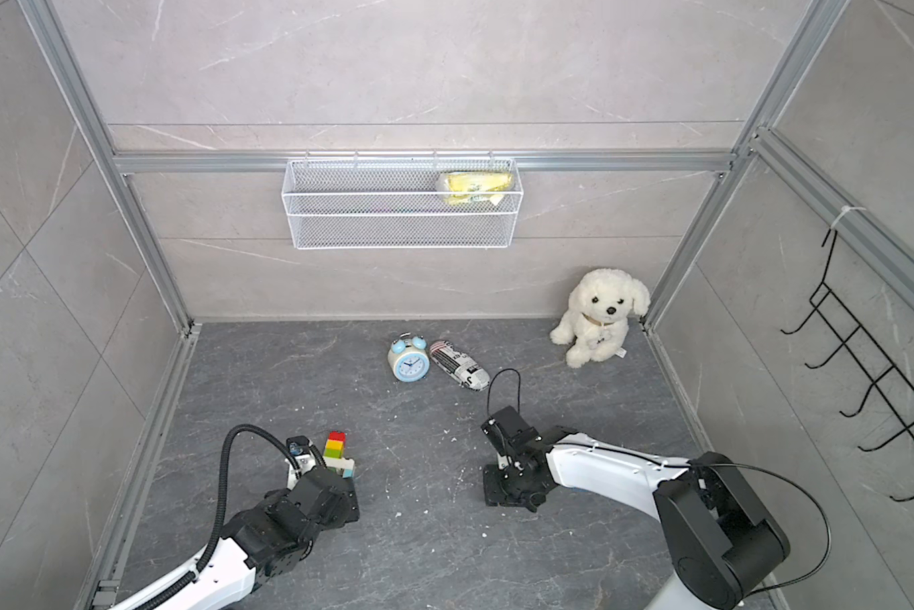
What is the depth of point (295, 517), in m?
0.618
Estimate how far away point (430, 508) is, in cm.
92.0
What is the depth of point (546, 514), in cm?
91.6
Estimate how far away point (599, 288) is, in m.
1.014
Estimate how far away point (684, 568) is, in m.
0.494
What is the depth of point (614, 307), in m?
1.014
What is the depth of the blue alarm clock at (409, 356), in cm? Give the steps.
Physical size: about 11.7 cm
Opposite edges: (409, 331), (409, 382)
Apparent size = 382 - 331 = 51 px
Focal length: about 490 px
Depth = focal length * physical size / apparent size = 490 * 11.7 / 51 = 112.4 cm
